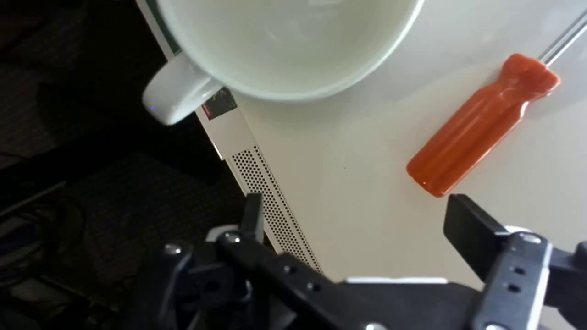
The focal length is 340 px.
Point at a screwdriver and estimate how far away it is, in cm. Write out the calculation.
Location: (472, 133)
Edge pixels: (490, 84), (522, 117)
Span in pixels = sqrt((522 - 490)^2 + (117 - 84)^2) = 46 px
True span: about 2.4 cm
Distance = focal length * true span / span in pixels = 340 * 2.4 / 46 = 17.7 cm
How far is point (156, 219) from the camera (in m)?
1.226
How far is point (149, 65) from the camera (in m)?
1.039
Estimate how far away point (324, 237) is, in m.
0.254
